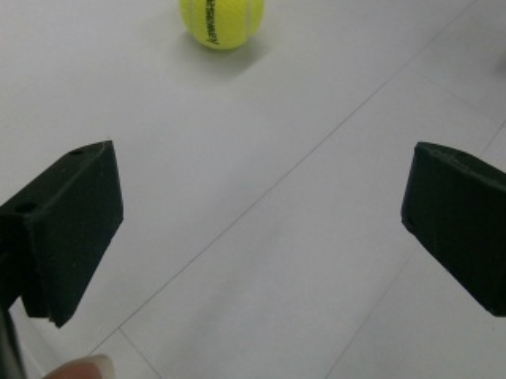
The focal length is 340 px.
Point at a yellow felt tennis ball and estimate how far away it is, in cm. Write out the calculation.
Location: (222, 21)
Endpoints: (185, 24), (258, 24)
Size in pixels = 258 - 185 = 73 px
Physical size ~ 5.5 cm
Depth = focal length * physical size / size in pixels = 340 * 5.5 / 73 = 25.6 cm
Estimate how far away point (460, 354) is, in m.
0.183
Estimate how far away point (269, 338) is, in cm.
17.6
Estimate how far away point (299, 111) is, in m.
0.260
